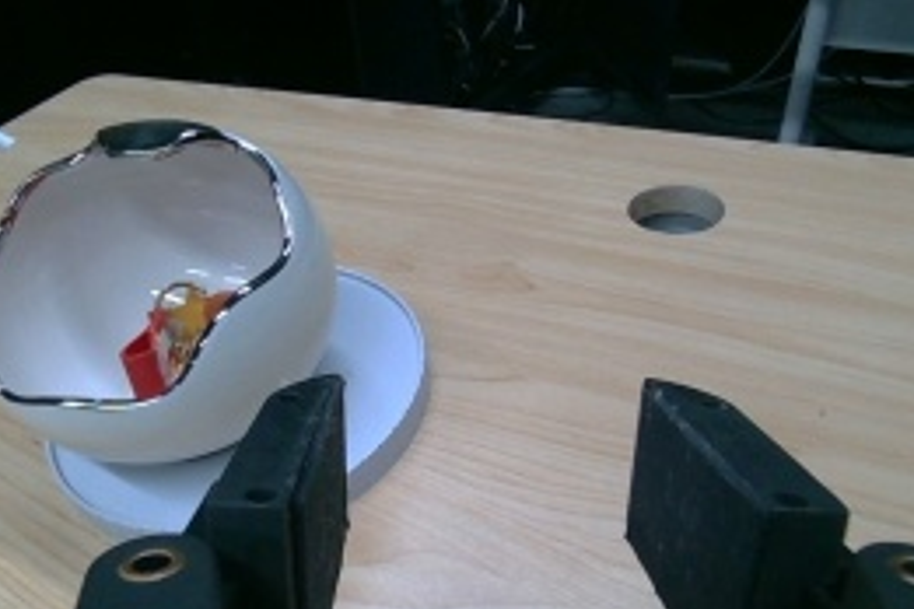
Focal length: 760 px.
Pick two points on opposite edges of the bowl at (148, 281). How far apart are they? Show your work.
Real span: about 12.4 cm
Edge pixels: (14, 414), (285, 170)
Span in the image = sqrt((285 - 14)^2 + (414 - 170)^2) = 365 px
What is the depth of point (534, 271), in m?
0.38
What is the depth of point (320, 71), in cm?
157.2
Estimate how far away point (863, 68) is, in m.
1.79
